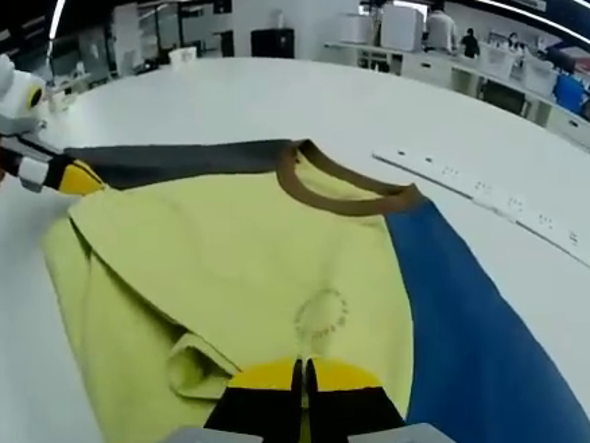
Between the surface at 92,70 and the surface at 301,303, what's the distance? 650.1cm
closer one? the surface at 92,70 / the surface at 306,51 the surface at 306,51
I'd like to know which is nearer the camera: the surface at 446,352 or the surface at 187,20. the surface at 446,352
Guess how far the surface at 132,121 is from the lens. 48.0cm
